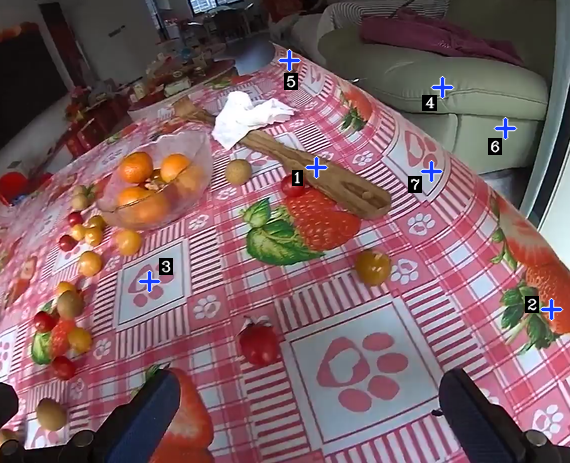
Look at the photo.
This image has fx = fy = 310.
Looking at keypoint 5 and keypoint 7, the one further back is keypoint 5.
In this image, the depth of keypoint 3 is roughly 234mm.
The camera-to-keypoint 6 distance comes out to 605mm.
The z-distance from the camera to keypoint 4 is 544mm.
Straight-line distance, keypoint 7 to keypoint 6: 638mm.
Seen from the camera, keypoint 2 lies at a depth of 113mm.
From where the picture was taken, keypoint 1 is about 265mm away.
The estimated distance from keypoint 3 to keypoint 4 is 639mm.
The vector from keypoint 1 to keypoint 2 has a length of 209mm.
